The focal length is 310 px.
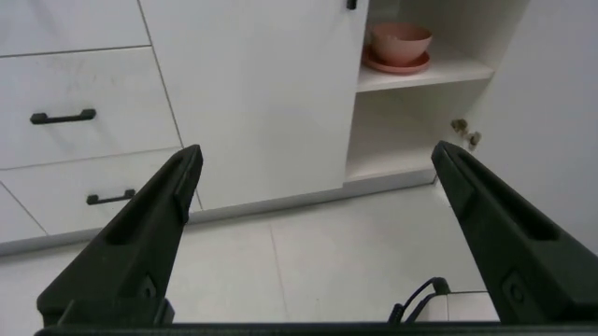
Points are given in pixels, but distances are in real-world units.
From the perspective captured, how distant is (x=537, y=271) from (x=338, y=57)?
0.583 metres

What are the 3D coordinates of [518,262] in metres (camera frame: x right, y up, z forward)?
(0.059, -0.024, 0.080)

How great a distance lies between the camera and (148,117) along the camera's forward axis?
600mm

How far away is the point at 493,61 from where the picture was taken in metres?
0.733

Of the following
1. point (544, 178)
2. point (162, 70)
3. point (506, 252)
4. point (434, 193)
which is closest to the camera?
point (506, 252)

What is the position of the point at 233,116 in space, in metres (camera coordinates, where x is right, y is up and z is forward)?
(-0.131, 0.117, 0.634)

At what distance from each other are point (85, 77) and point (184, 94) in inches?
6.45

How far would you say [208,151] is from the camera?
0.675 m

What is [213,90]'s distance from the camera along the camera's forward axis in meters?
0.591

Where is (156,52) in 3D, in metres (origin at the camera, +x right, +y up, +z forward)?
(-0.242, 0.208, 0.529)

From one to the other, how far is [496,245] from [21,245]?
105.0cm

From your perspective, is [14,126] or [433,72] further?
[433,72]

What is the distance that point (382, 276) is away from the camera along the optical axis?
2.516 feet

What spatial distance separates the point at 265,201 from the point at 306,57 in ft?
1.373

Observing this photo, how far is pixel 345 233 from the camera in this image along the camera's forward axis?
0.852 m

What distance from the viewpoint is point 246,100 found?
0.619 meters

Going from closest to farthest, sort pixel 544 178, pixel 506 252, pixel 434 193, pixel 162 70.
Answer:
1. pixel 506 252
2. pixel 162 70
3. pixel 544 178
4. pixel 434 193

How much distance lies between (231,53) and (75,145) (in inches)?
14.36

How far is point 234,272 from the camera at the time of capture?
0.767m

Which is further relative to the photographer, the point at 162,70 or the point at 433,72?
the point at 433,72

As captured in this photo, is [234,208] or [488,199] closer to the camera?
[488,199]

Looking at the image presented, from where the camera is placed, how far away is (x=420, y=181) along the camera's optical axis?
98.8 centimetres

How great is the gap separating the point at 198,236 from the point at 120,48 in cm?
50.3
